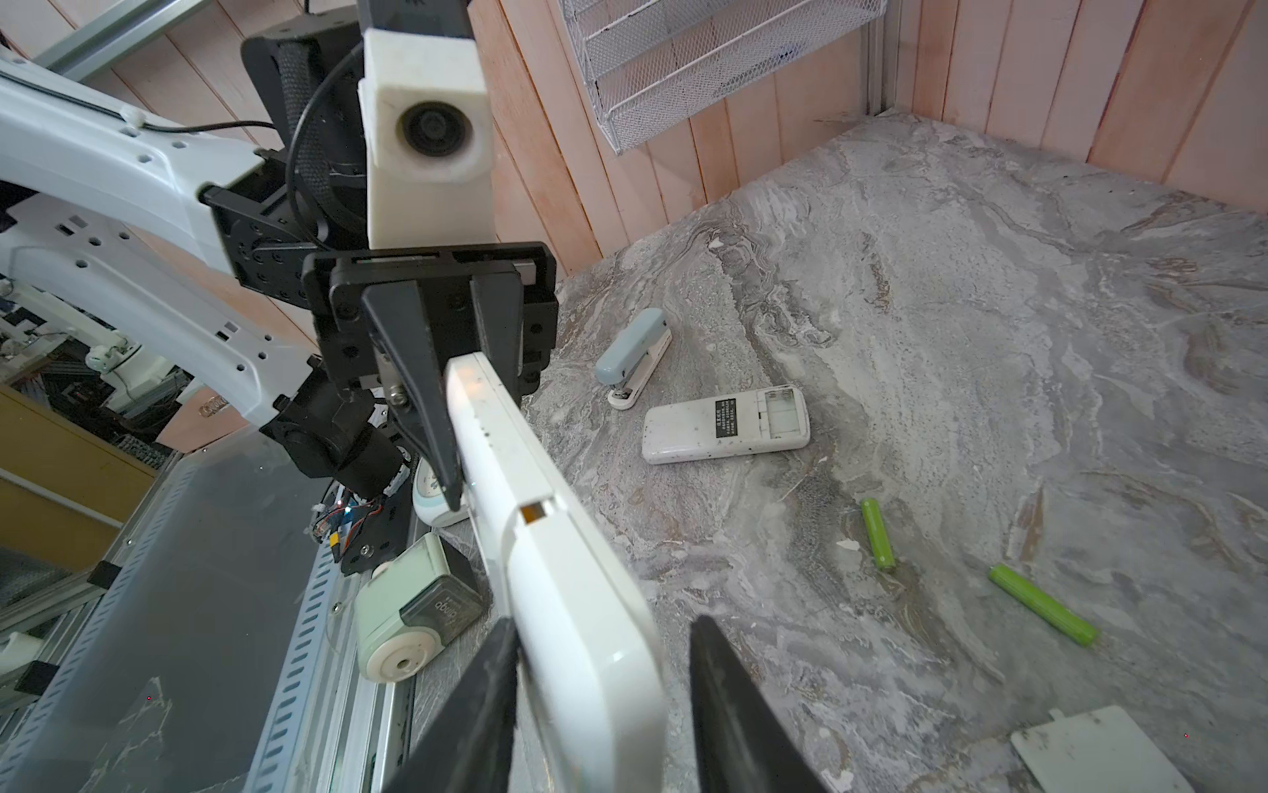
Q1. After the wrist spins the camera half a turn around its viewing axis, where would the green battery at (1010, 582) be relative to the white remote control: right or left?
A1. Left

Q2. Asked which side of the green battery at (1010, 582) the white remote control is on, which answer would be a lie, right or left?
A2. Right

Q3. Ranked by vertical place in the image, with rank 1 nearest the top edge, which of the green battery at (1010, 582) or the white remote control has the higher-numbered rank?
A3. The green battery

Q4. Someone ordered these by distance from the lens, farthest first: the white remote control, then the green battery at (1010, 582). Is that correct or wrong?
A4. Correct

